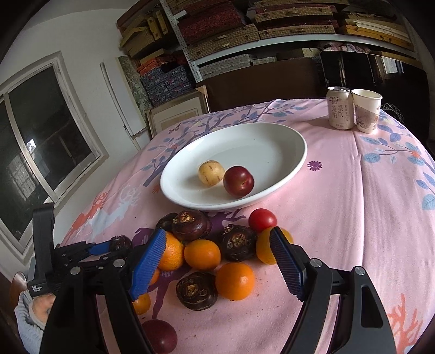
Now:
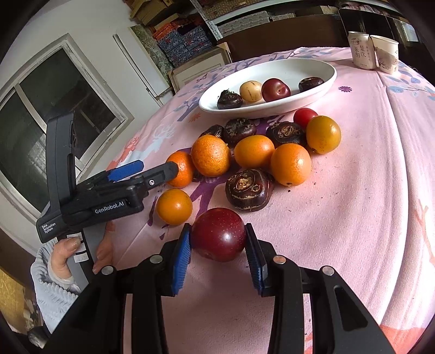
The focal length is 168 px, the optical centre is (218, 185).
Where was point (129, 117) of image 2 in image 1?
[105, 154]
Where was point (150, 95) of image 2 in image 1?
[127, 134]
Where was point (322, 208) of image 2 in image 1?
[260, 319]
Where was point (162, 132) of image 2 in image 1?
[128, 196]
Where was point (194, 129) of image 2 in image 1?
[156, 204]
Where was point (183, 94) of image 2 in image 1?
[153, 147]
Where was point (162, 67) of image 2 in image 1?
[142, 105]
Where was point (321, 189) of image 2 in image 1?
[263, 301]
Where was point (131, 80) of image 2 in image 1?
[110, 115]
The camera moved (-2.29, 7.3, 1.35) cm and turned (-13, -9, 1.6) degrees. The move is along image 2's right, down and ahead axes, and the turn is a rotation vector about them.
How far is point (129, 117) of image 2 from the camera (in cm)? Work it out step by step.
In image 1: (105, 154)
Lens distortion: too large to triangulate
Depth ≈ 122.2 cm
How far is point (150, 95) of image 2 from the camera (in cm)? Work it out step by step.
In image 1: (127, 134)
Lens distortion: too large to triangulate
Depth ≈ 128.3 cm
